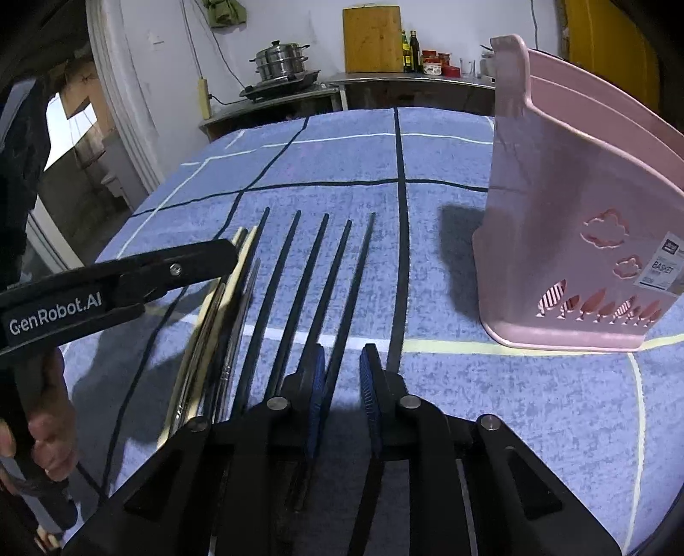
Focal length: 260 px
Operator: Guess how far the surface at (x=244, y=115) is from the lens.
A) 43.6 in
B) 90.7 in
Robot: A)
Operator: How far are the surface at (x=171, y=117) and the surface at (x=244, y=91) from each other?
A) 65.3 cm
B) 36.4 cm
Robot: B)
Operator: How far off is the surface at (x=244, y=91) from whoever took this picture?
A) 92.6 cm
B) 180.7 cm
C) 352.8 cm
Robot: A)
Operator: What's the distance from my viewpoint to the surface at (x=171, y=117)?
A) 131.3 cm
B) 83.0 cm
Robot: B)
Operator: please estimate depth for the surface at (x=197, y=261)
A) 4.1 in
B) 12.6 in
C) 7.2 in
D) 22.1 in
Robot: A)
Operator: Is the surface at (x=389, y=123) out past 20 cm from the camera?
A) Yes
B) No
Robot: A)
